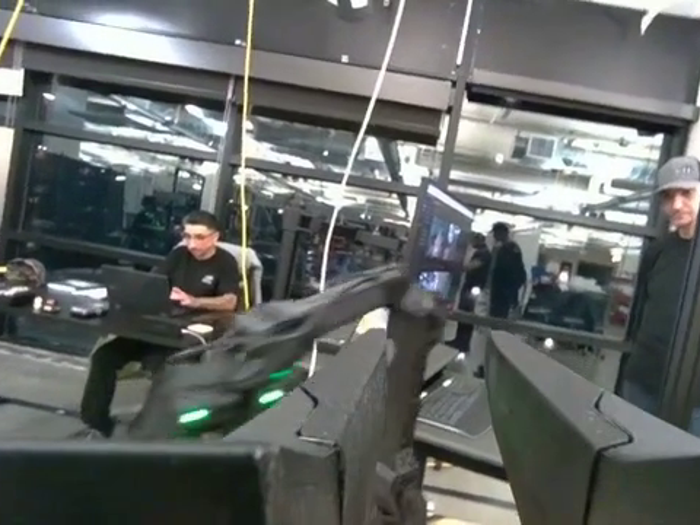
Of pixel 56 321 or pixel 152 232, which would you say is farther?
pixel 152 232

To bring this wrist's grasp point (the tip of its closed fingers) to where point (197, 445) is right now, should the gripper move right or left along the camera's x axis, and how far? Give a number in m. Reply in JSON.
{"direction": "left", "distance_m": 0.031}

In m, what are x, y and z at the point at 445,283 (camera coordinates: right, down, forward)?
(0.286, 0.063, 1.391)

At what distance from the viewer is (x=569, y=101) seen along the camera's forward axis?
3.047m

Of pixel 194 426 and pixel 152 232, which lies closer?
pixel 194 426

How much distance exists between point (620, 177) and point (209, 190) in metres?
3.073

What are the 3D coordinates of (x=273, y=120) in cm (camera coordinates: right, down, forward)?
(-56.5, -106.5, 360.4)

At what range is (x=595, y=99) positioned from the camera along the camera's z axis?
299.2 centimetres

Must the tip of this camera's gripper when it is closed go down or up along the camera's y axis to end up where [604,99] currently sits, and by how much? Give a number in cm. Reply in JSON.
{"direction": "up", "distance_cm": 109.9}

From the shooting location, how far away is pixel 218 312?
2574mm

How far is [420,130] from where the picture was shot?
3403mm

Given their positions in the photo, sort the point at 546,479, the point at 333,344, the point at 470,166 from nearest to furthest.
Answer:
1. the point at 546,479
2. the point at 333,344
3. the point at 470,166

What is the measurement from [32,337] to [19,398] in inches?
34.13

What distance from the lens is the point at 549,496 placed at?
0.070 metres

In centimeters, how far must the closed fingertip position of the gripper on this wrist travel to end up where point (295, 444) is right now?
5.6

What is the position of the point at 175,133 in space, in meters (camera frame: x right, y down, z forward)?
(-1.298, -0.968, 3.662)

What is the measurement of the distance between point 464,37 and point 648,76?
4.076 ft

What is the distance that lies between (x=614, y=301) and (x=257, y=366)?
11.690ft

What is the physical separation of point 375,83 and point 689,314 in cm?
292.4

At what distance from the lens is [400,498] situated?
0.649 m

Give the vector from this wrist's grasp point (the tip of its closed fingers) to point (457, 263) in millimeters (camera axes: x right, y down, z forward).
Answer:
(320, -18, 1362)

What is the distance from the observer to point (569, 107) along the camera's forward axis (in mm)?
3110

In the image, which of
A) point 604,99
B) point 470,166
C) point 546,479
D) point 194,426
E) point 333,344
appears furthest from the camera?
point 470,166

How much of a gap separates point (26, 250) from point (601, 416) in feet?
14.648

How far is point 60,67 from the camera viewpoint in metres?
3.573

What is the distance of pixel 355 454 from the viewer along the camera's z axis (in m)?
0.068

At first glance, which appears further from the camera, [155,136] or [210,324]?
[155,136]
